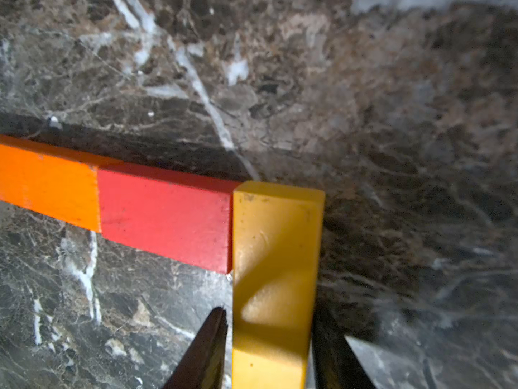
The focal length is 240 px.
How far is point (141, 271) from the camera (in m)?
0.12
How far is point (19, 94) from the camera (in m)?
0.12
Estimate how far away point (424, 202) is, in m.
0.08
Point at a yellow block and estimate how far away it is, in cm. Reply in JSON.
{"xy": [278, 213], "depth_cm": 7.5}
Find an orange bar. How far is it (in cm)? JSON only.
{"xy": [41, 177], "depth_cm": 11.0}
